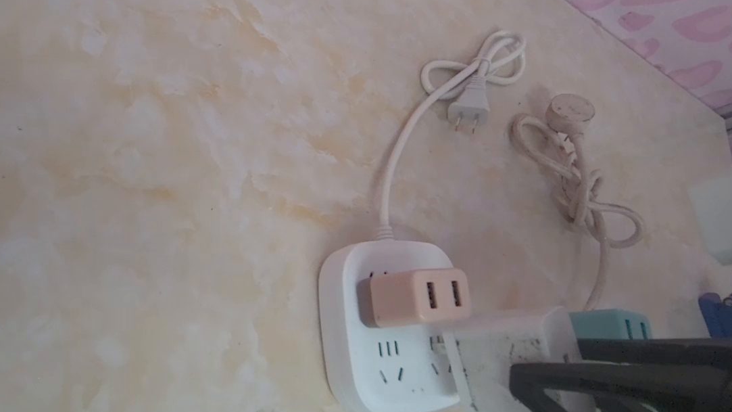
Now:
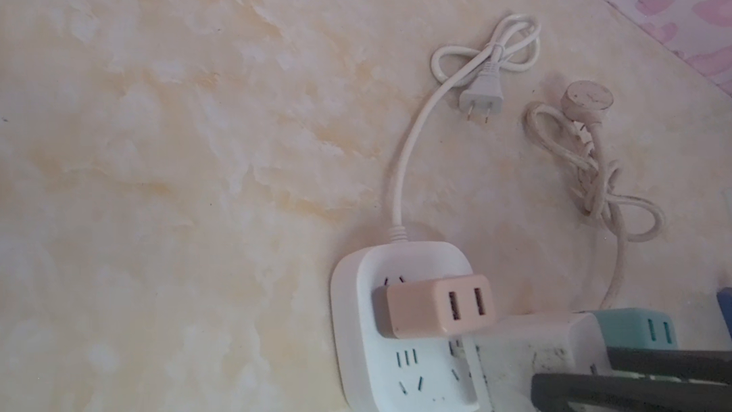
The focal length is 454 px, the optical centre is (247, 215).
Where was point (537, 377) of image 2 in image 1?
[515, 367]
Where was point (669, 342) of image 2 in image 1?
[646, 341]
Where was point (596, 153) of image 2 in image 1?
[579, 163]
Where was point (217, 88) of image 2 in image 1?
[218, 99]
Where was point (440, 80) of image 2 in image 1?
[428, 92]
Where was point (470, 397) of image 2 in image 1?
[450, 389]
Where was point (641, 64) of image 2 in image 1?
[624, 78]
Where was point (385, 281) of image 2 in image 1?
[370, 275]
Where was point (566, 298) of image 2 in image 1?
[551, 301]
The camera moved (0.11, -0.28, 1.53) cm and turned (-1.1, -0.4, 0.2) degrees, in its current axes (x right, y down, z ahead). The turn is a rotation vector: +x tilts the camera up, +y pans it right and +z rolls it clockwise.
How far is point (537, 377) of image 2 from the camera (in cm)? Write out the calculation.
In image 1: (515, 367)
Lens distortion: small, but non-square pixels can throw off triangulation
Depth ≈ 21.9 cm
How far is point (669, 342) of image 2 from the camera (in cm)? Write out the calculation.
In image 1: (646, 341)
Lens distortion: small, but non-square pixels can throw off triangulation
Depth ≈ 29.2 cm
